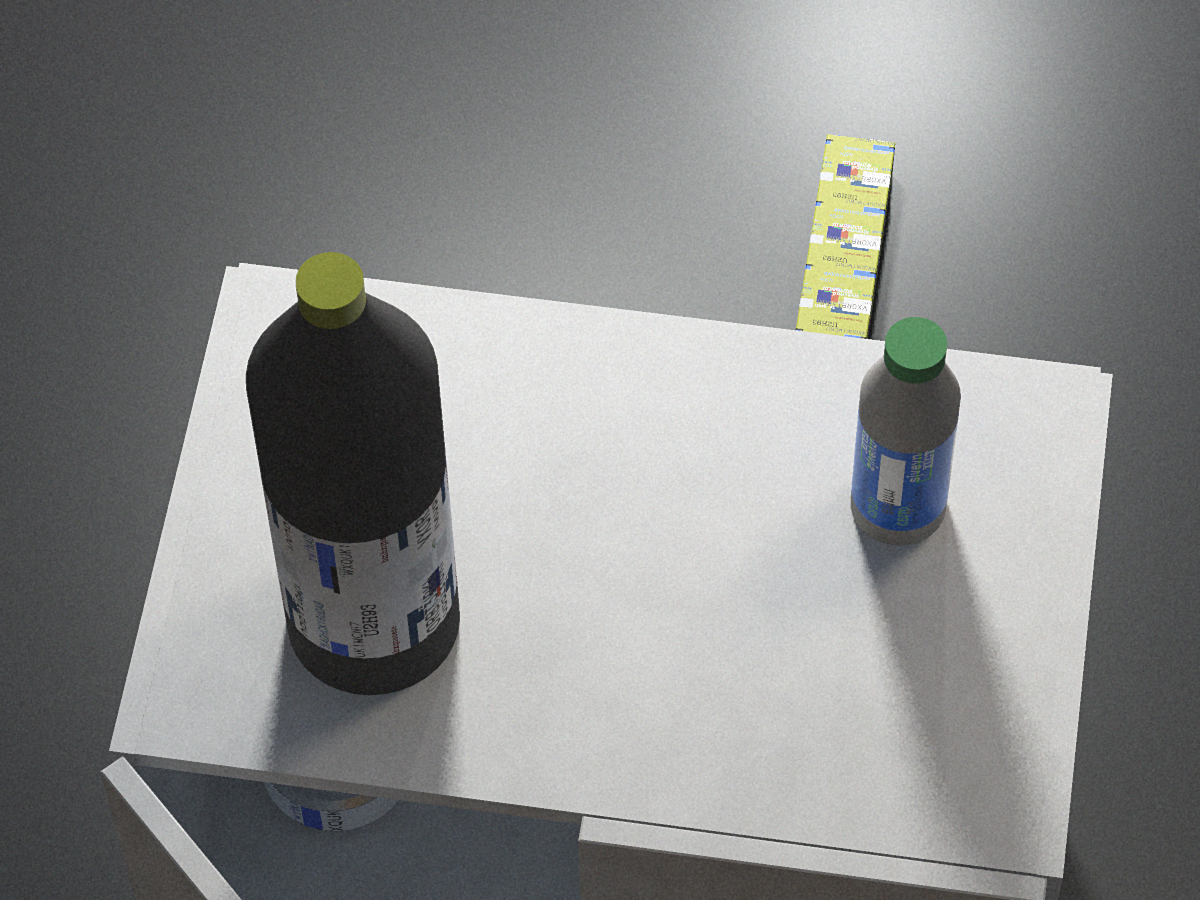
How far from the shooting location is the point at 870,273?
8.412 ft

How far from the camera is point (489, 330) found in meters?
2.028

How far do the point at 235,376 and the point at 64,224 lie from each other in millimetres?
659

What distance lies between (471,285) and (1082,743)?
1.731 ft

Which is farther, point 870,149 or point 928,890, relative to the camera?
point 870,149

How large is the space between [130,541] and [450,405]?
0.561 meters

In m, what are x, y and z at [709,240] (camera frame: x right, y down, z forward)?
(0.075, -0.144, 2.626)

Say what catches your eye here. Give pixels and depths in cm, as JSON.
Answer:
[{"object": "bottle", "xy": [905, 436], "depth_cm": 186.6}]

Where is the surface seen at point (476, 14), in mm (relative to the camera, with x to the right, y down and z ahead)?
(-88, -311, 2728)

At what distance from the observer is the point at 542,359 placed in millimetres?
2018

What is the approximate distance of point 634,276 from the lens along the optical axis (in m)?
2.611

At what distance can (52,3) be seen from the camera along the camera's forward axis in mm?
2737

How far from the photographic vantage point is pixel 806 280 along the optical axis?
2.562 m

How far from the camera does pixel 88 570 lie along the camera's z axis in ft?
8.195

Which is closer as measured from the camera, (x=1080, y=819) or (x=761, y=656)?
(x=761, y=656)

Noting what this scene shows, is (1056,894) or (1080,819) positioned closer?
(1056,894)

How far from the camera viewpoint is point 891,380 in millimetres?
1851

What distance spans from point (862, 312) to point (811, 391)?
549 millimetres
